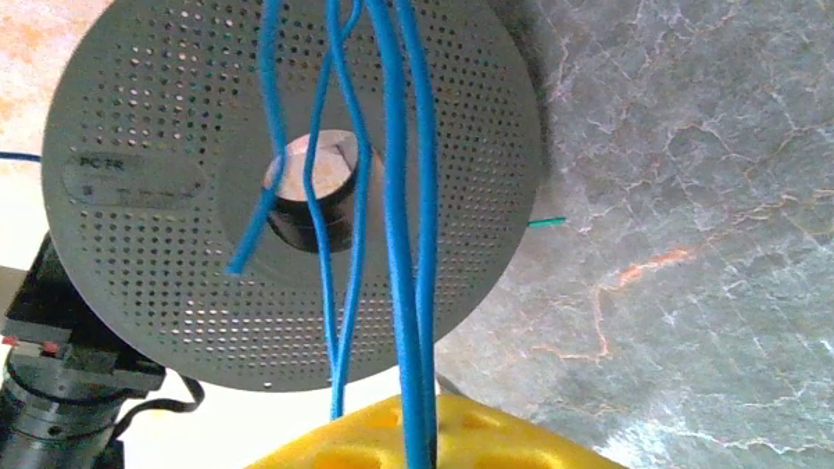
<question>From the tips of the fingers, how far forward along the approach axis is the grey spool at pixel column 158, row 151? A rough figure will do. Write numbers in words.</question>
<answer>one hundred six millimetres</answer>
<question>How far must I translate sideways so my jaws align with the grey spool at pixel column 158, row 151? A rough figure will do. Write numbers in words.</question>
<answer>left: ninety-five millimetres</answer>
